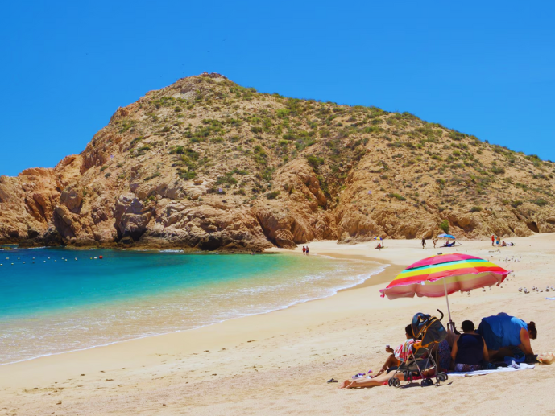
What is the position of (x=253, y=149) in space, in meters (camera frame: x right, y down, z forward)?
(-2.47, -6.09, 53.64)

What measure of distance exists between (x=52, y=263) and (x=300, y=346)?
31.8m

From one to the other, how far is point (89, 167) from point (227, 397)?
5800 cm

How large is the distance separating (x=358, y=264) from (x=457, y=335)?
75.6 feet

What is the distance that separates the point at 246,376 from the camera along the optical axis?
27.5 feet

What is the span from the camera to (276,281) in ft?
77.2

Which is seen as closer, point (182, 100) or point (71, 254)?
point (71, 254)

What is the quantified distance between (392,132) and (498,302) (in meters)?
42.7

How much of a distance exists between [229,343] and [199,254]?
3009 centimetres

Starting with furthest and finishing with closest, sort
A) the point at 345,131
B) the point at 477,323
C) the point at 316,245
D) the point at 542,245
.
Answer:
1. the point at 345,131
2. the point at 316,245
3. the point at 542,245
4. the point at 477,323

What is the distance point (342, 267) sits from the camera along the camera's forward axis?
28.8 metres

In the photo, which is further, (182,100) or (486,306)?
(182,100)

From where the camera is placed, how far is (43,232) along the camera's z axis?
190 feet

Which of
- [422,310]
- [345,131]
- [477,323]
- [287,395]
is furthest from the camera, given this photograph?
[345,131]

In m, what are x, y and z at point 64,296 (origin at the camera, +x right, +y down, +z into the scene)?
(-8.49, 3.53, 21.01)

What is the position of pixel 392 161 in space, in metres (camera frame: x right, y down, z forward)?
(11.12, -4.51, 49.60)

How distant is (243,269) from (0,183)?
44.3m

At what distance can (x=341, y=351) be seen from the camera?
9.51 meters

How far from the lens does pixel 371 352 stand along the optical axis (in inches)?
355

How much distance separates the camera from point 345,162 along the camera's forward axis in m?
51.9

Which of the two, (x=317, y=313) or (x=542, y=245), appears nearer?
(x=317, y=313)

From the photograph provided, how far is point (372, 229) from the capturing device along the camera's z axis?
42.8m

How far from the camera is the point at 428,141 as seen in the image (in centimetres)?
5313
